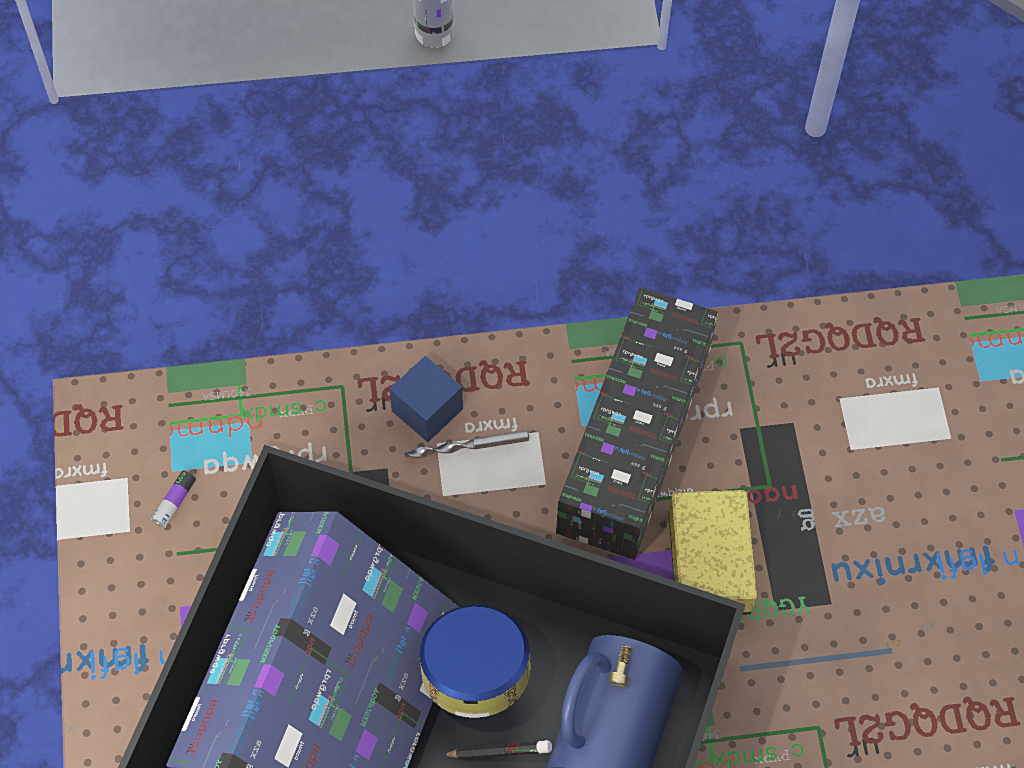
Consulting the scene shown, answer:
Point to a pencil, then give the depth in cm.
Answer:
(501, 750), 158.7 cm

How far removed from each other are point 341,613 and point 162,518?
9.60 inches

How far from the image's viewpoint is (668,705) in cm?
158.4

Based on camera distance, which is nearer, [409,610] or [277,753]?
[277,753]

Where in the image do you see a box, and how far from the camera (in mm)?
(636, 423), 1678 mm

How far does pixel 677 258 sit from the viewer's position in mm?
2601

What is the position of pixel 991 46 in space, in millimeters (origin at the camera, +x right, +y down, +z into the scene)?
(653, -460, 2755)

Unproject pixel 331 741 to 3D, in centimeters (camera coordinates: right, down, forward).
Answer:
(-13.5, 26.8, 151.4)

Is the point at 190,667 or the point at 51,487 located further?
the point at 51,487

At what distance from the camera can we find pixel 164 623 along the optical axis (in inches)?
65.75

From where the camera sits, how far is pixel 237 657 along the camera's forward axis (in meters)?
1.505

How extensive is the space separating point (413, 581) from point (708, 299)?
3.525 feet

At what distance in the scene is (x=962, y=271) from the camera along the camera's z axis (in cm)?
259.6

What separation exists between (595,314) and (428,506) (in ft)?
3.298

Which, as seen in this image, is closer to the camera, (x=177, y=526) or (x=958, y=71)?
(x=177, y=526)

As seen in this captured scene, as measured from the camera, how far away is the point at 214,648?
1.638 m

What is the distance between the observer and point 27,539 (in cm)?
241.9

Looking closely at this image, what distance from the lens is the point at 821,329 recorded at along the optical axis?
1.799 m

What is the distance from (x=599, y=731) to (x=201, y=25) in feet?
4.928
